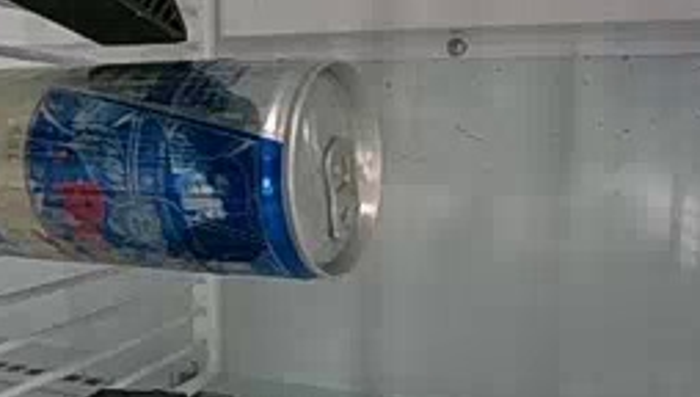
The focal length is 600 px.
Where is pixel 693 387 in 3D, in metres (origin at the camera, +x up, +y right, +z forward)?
(-0.085, 0.154, 0.254)

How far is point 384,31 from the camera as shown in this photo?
28.6cm

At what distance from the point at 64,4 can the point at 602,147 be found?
0.215m

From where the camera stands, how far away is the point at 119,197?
0.449ft

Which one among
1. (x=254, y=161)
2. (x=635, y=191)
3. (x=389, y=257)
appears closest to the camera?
(x=254, y=161)

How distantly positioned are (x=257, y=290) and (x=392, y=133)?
11.6cm

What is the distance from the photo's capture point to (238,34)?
0.315 metres

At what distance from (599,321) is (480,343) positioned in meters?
0.058

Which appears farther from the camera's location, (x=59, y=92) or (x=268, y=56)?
(x=268, y=56)

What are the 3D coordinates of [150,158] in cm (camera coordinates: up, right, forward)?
(0.8, -4.3, 13.3)

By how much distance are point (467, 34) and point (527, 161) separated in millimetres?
65

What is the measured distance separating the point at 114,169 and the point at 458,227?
0.188 m

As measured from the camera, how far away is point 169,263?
0.144 m

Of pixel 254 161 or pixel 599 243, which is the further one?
pixel 599 243

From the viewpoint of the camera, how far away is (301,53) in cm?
30.5

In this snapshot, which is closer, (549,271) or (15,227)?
(15,227)

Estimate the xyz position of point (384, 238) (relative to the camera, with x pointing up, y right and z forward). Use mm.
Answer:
(-21, 18, 306)

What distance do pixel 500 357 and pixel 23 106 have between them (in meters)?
0.228

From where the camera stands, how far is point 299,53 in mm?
306

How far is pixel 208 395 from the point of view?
32.0 cm

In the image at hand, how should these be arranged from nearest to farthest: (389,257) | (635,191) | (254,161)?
1. (254,161)
2. (635,191)
3. (389,257)

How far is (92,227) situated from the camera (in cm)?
14.4

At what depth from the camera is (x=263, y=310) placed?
0.334 meters
